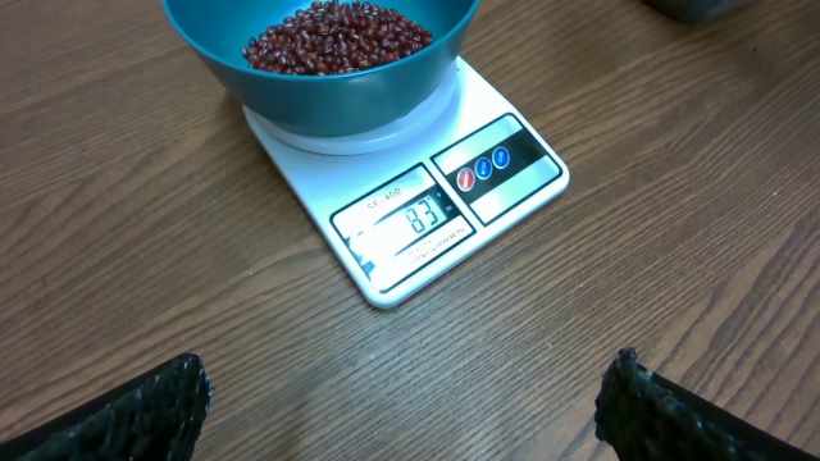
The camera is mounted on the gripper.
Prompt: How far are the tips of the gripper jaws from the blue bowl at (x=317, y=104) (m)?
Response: About 0.14 meters.

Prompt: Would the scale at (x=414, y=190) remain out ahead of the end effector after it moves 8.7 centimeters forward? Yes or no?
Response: Yes.

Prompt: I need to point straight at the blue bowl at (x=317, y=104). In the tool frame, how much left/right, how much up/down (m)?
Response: Left by 0.04 meters and up by 0.04 meters.

